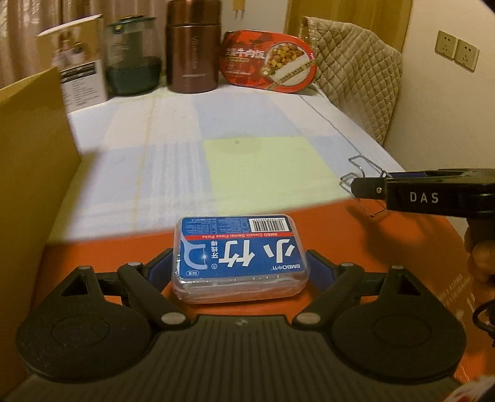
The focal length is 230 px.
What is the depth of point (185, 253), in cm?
13.0
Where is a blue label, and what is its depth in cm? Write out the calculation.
Pixel: (219, 246)
Edges: (180, 248), (297, 245)
Span in pixels = √((297 - 180)² + (248 - 245)²) = 117 px
Actual span ≈ 7.2 cm
Distance from the camera = focal length · actual span / span in pixels = 230 · 7.2 / 117 = 14.2 cm
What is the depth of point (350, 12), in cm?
45.5
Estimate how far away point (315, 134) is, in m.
0.337
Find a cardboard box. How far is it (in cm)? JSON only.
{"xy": [73, 46], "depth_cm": 26.6}
